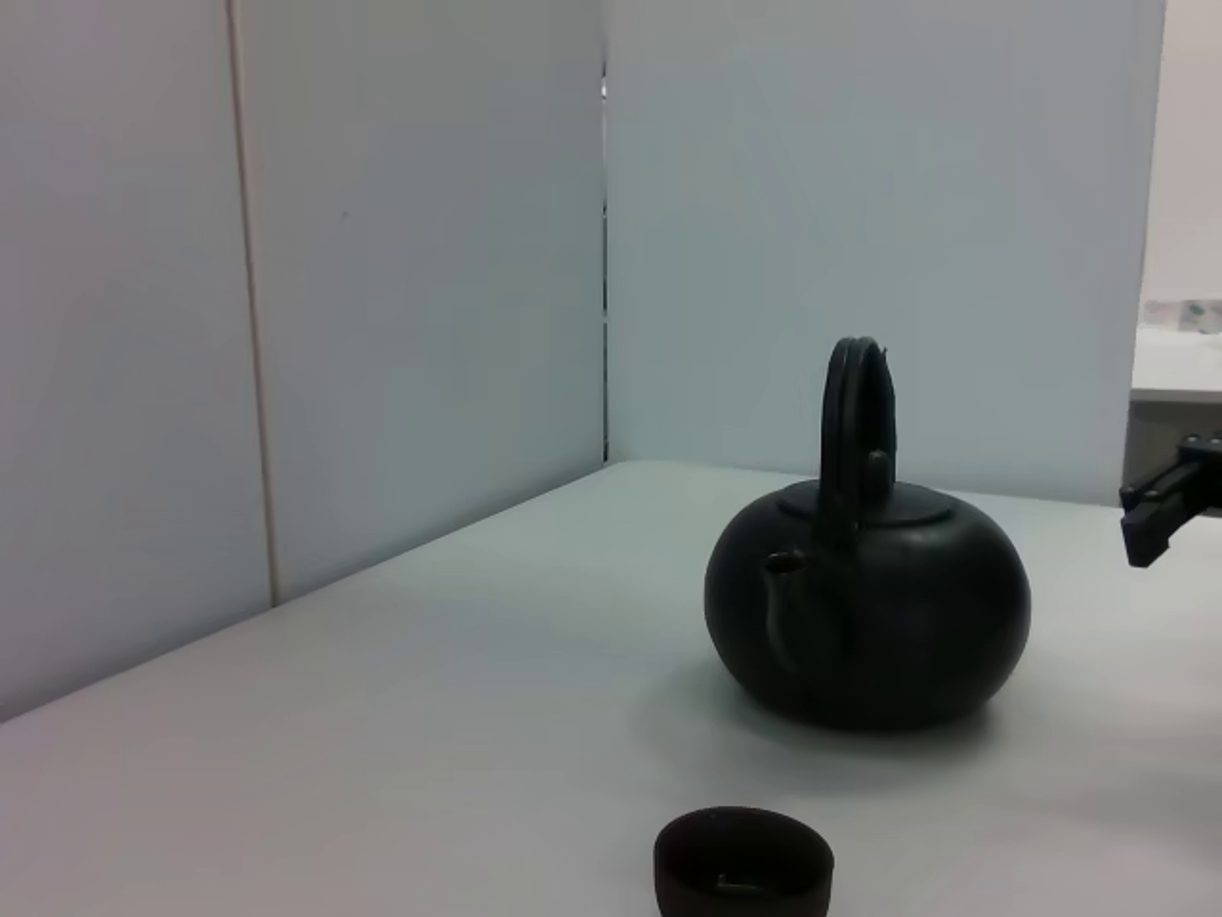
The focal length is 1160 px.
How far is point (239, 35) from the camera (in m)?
0.59
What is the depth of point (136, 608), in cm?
56.2
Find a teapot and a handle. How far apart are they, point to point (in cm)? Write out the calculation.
Teapot: at (867, 600), depth ≈ 44.0 cm
Handle: at (860, 396), depth ≈ 45.5 cm
Offset in the image plane ≈ 7.8 cm
Depth offset = 45.5 - 44.0 = 1.5 cm
Straight-line distance = sqrt(offset in the image plane^2 + depth offset^2) = sqrt(7.8^2 + 1.5^2) = 7.9 cm
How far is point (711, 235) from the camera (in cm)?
91.1
